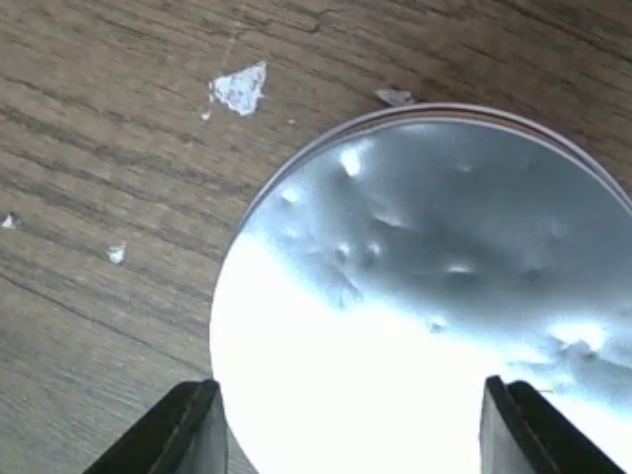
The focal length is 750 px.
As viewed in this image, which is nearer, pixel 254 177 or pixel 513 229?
pixel 513 229

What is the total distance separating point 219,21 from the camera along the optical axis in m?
0.20

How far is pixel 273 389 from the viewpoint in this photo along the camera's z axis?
14.0 cm

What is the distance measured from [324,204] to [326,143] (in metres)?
0.01

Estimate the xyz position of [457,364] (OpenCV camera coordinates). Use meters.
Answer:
(0.025, 0.022, 0.133)

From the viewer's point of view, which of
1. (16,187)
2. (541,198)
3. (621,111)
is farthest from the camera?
(16,187)

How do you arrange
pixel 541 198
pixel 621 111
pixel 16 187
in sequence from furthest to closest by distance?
pixel 16 187
pixel 621 111
pixel 541 198

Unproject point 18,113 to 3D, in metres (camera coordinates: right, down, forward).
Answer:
(-0.085, -0.035, 0.211)

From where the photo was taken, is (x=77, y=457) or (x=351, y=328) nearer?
(x=351, y=328)

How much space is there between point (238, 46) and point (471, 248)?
0.10 meters

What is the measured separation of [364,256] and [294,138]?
76mm

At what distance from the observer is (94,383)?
22.4cm

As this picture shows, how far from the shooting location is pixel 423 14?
188 mm

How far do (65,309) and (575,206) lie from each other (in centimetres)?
15.4

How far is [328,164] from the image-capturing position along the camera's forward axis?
129mm

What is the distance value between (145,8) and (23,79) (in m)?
0.04

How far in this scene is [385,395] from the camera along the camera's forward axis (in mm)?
137

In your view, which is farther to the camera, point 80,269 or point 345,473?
point 80,269

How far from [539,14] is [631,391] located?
0.10m

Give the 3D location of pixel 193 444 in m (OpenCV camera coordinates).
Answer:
(-0.013, 0.022, 0.084)

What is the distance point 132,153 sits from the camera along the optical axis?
0.21 metres

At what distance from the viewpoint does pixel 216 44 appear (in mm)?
198

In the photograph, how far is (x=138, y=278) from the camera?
0.21m
